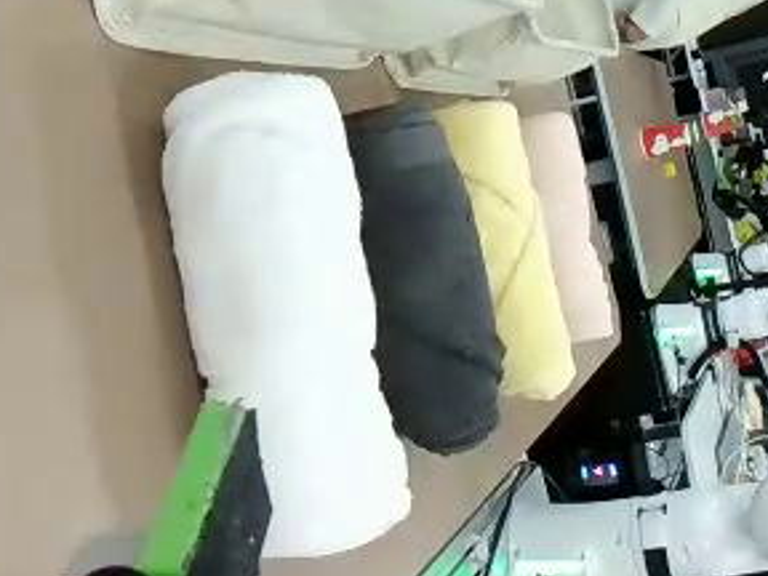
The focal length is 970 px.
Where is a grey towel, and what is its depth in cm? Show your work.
Pixel: (438, 348)
Edges: (387, 110), (459, 449)
Size in pixels = sqrt((459 - 387)^2 + (449 - 110)^2) = 347 px
Actual size ≈ 20.1 cm
Distance = focal length * actual size / size in pixels = 970 * 20.1 / 347 = 56.2 cm
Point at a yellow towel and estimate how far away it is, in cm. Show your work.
Pixel: (484, 134)
Edges: (475, 102), (545, 398)
Size in pixels = sqrt((545 - 475)^2 + (398 - 102)^2) = 304 px
Actual size ≈ 22.1 cm
Distance = focal length * actual size / size in pixels = 970 * 22.1 / 304 = 70.5 cm
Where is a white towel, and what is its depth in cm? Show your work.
Pixel: (260, 182)
Edges: (241, 75), (325, 553)
Size in pixels = sqrt((325 - 241)^2 + (553 - 75)^2) = 485 px
Actual size ≈ 20.6 cm
Distance = focal length * actual size / size in pixels = 970 * 20.6 / 485 = 41.2 cm
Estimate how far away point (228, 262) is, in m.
0.386
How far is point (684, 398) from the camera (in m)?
2.219
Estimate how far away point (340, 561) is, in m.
0.480
